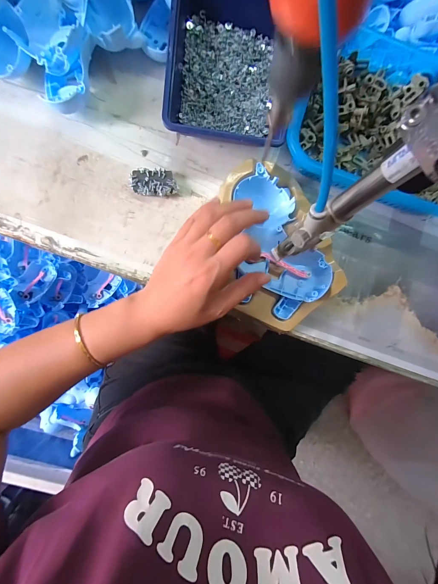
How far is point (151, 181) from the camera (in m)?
0.31
